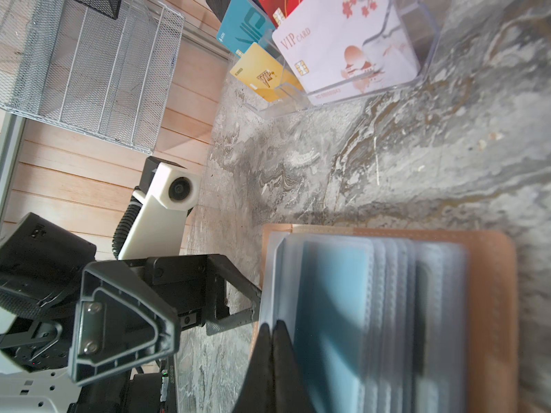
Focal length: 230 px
- How far is the gold card at pixel (263, 76) from where the picture was taken? Measure in cm.
- 22.1cm.
- How far from the camera would you say the point at (10, 283) is? Measure in cm.
- 16.9cm.
- The white card at pixel (342, 47) from the point at (530, 70), distance? Measure in cm.
- 7.9cm.
- From the viewpoint of this shot, is the white card at pixel (342, 47) under 20cm away?
- Yes.
- What's the camera's distance to the point at (245, 17)? Measure in cm.
- 19.0cm.
